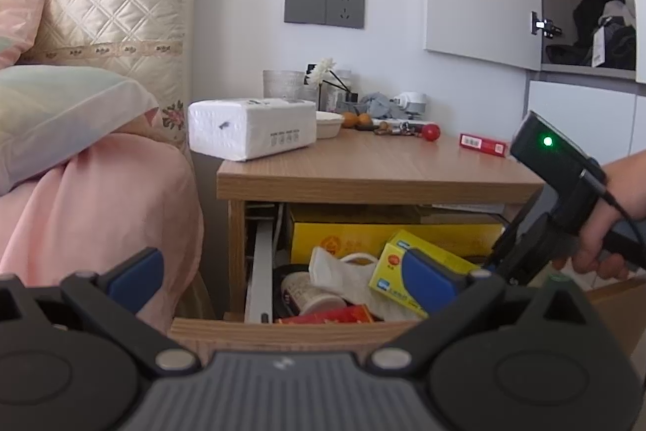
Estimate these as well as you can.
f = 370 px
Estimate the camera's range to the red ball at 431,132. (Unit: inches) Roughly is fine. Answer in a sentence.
Along the camera's viewing axis, the red ball at 431,132 is 22 inches out.
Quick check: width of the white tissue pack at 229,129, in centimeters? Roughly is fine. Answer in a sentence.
The span of the white tissue pack at 229,129 from edge to edge is 6 centimeters.
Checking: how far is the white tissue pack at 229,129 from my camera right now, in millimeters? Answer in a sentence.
The white tissue pack at 229,129 has a depth from the camera of 365 millimeters.
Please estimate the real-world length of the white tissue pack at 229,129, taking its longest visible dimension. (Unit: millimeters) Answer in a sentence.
The estimate for the length of the white tissue pack at 229,129 is 153 millimeters.
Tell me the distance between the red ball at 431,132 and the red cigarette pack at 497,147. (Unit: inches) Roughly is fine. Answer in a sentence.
The Euclidean distance from the red ball at 431,132 to the red cigarette pack at 497,147 measures 5 inches.
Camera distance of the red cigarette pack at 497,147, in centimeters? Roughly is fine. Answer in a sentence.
In camera coordinates, the red cigarette pack at 497,147 has a depth of 48 centimeters.
